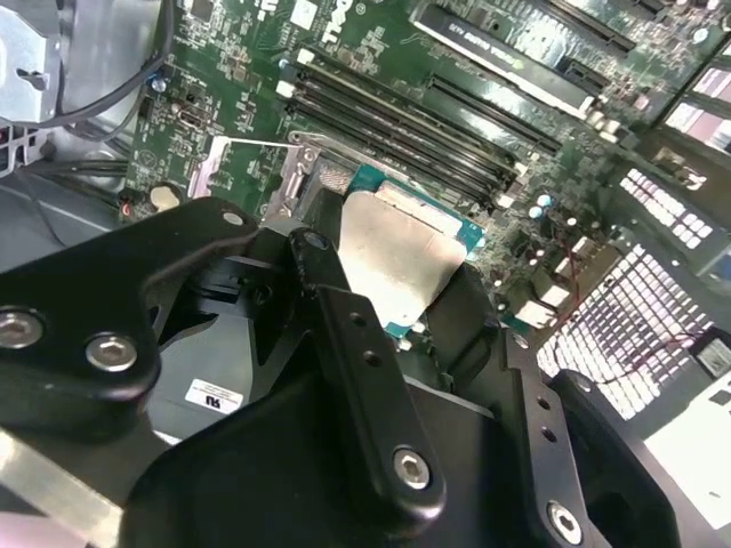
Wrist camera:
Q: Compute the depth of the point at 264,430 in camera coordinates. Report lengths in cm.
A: Roughly 6.7 centimetres.
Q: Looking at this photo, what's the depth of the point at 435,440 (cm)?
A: Roughly 8.1 centimetres.
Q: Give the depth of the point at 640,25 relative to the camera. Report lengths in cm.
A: Roughly 24.4 centimetres.
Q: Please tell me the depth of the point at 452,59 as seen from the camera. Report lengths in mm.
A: Roughly 259 millimetres.
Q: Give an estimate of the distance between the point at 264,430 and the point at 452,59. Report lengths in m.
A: Roughly 0.249 metres.
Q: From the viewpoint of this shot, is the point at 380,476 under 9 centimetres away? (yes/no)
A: Yes.
